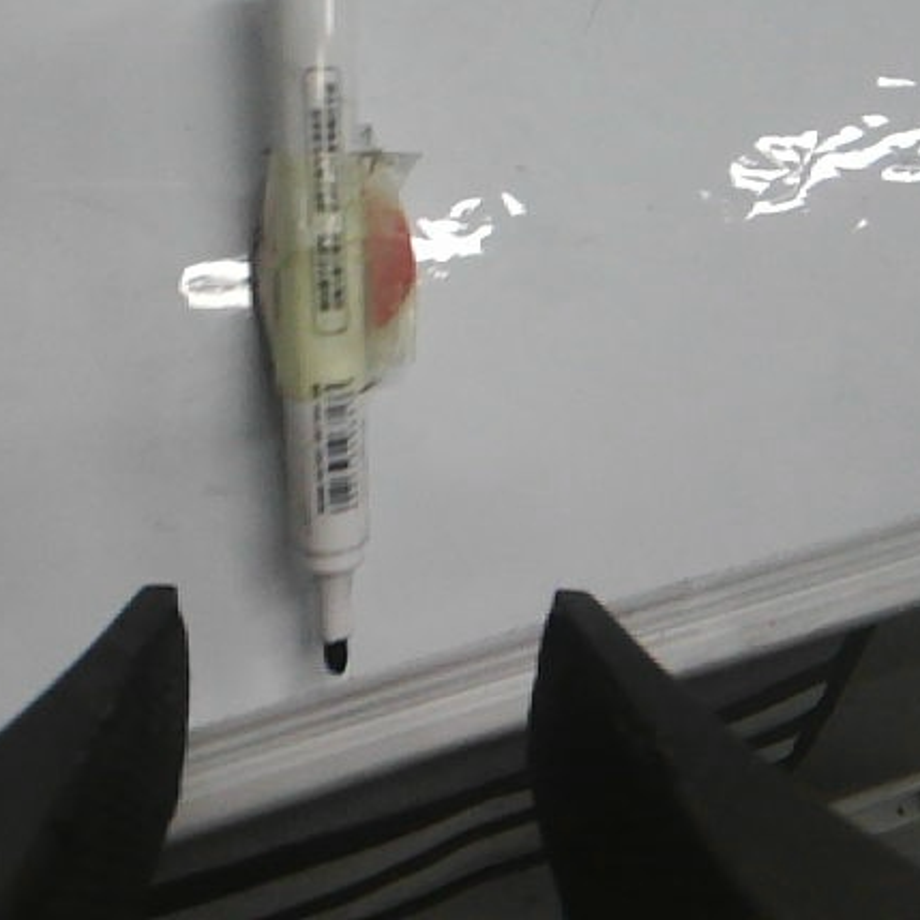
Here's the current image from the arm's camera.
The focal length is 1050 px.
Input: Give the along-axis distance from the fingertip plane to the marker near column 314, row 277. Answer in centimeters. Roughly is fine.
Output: 8 centimeters.
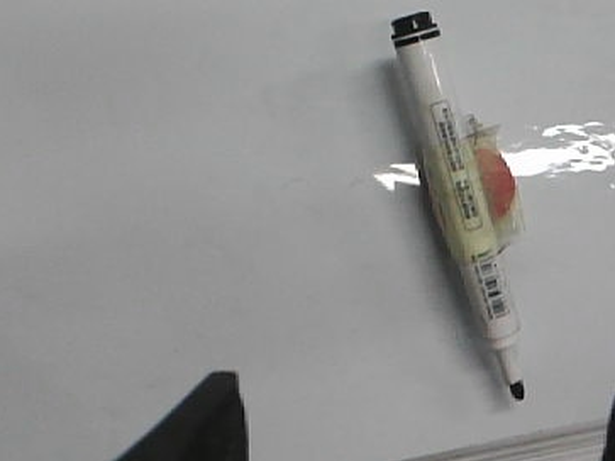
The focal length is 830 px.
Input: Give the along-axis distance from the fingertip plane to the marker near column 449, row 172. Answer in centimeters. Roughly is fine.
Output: 16 centimeters.
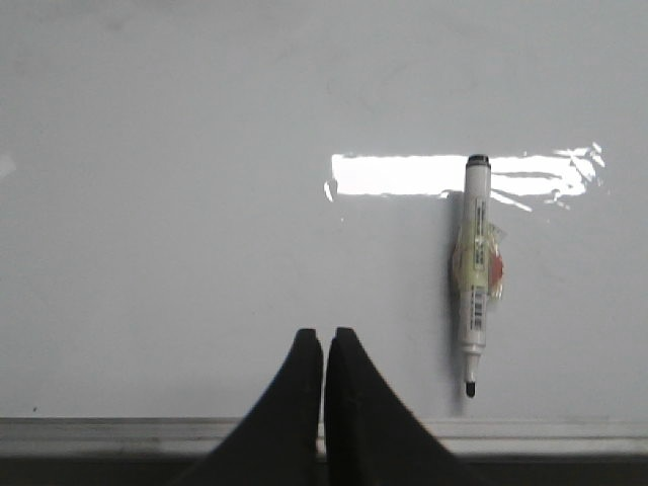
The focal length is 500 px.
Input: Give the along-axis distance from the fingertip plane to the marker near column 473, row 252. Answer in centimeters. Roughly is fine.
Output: 17 centimeters.
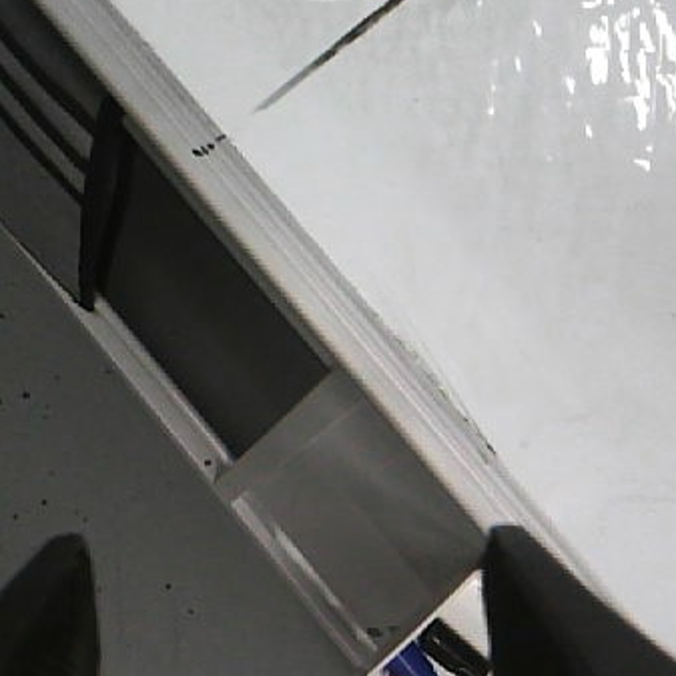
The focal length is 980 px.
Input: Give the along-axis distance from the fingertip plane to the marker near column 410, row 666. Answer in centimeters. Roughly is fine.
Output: 25 centimeters.
